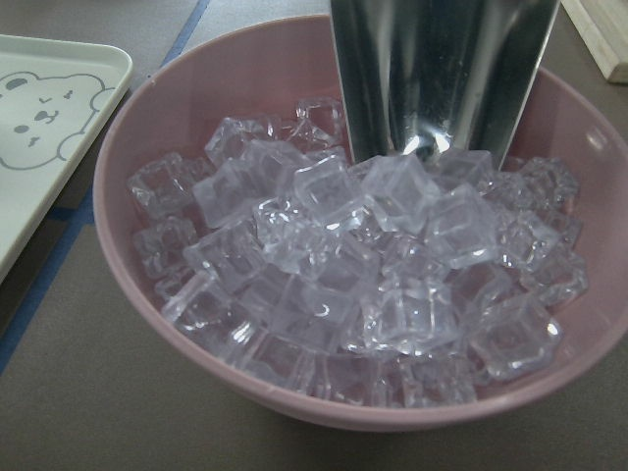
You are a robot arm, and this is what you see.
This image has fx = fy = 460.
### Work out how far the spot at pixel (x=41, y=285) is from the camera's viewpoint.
23.9 cm

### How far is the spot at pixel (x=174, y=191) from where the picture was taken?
18.6 cm

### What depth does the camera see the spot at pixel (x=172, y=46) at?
37.8 cm

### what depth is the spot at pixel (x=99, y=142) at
30.5 cm

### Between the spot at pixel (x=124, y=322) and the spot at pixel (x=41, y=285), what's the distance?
5.2 cm

